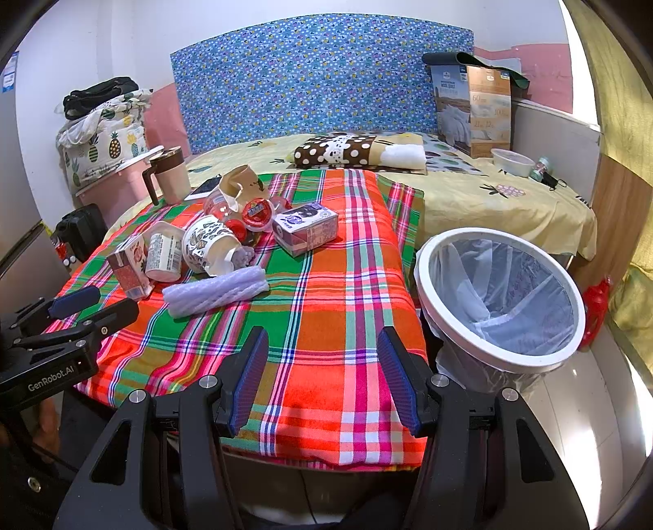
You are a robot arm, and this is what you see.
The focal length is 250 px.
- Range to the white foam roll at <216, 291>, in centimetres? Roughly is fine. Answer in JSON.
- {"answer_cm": 23}
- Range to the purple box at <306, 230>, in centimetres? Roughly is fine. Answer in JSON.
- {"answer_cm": 29}
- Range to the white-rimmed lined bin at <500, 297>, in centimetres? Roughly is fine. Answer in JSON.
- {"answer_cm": 35}
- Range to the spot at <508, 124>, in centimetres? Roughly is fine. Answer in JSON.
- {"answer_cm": 85}
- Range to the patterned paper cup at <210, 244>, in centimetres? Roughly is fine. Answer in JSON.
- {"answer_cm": 24}
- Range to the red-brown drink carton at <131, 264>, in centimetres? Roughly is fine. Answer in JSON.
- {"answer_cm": 24}
